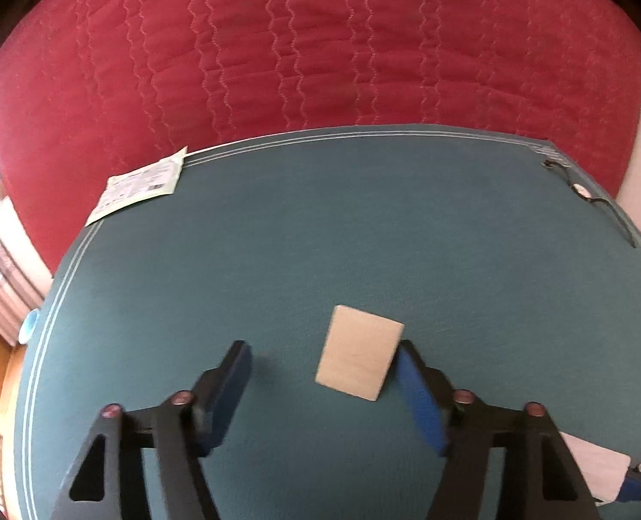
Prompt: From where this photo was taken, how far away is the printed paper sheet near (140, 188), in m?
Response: approx. 0.264 m

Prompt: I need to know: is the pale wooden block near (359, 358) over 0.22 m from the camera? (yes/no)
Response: no

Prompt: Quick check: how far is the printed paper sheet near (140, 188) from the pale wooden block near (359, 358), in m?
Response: approx. 0.314 m

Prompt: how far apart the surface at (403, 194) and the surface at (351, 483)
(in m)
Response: approx. 0.206 m

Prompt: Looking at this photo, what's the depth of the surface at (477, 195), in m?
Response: approx. 0.209 m

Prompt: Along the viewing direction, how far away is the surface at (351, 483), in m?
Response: approx. 0.082 m

